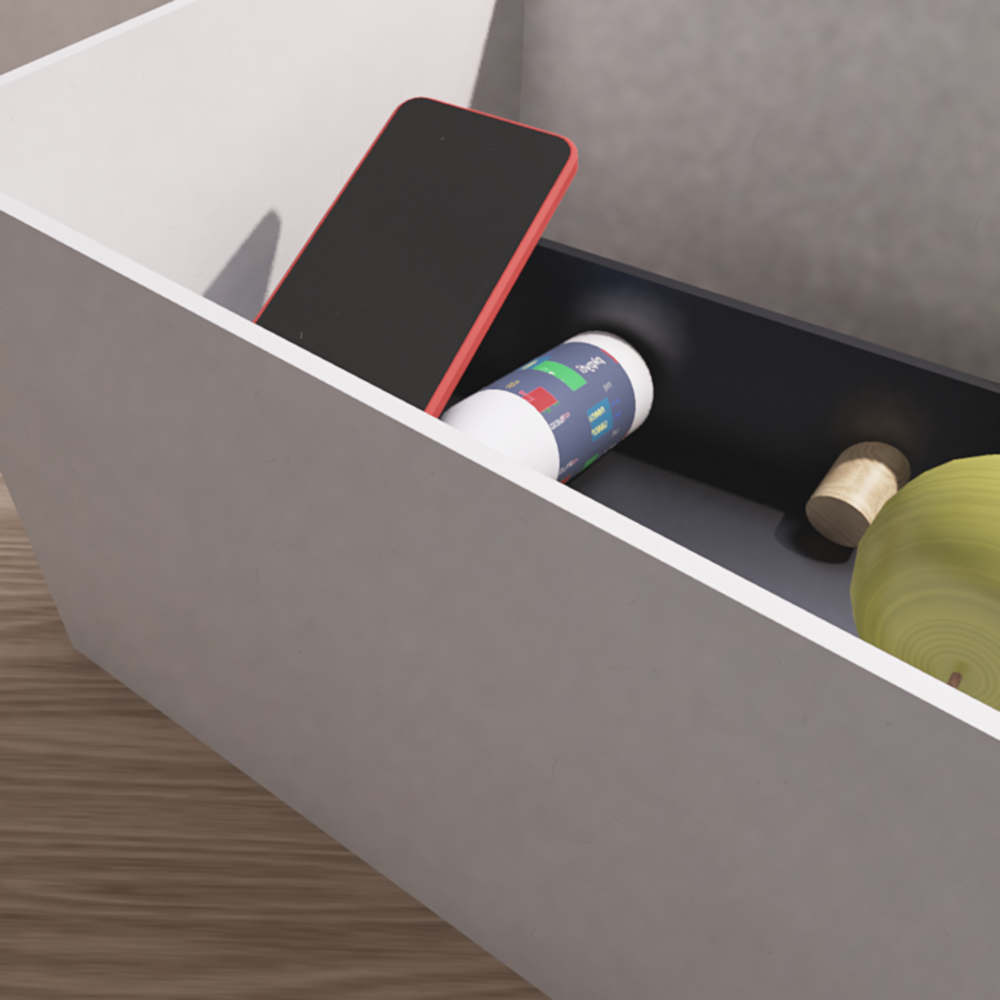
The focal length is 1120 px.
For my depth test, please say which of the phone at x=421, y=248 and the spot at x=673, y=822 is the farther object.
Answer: The phone at x=421, y=248, I'd say.
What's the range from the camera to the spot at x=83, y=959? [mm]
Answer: Roughly 362 millimetres from the viewpoint.
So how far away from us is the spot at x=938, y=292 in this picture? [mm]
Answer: That's 461 millimetres.
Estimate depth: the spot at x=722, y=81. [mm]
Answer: It's 462 millimetres away.
